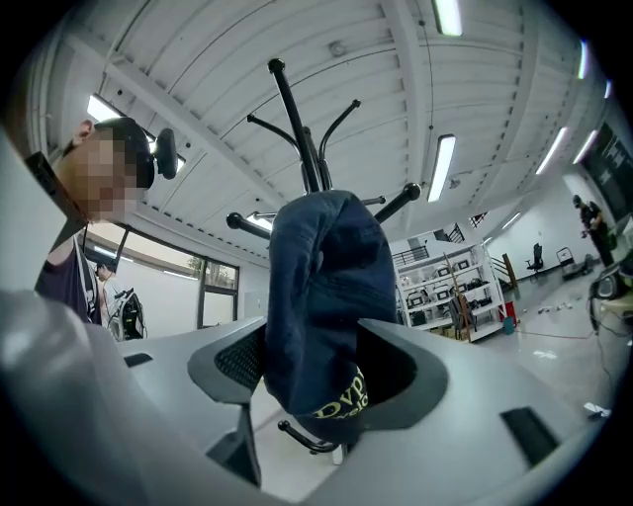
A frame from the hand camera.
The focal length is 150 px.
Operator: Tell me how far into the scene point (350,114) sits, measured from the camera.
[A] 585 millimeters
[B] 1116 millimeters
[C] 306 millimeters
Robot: [B]
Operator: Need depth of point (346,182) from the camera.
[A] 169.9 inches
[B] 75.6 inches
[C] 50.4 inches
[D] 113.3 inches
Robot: [B]
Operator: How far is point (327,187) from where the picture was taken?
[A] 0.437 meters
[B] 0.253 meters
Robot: [B]
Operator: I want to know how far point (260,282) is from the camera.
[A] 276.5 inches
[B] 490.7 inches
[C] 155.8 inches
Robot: [C]
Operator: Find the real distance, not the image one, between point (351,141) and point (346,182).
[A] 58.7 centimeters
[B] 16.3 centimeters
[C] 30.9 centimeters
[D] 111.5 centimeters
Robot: [A]
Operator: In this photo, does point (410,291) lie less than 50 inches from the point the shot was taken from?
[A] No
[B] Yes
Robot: [A]
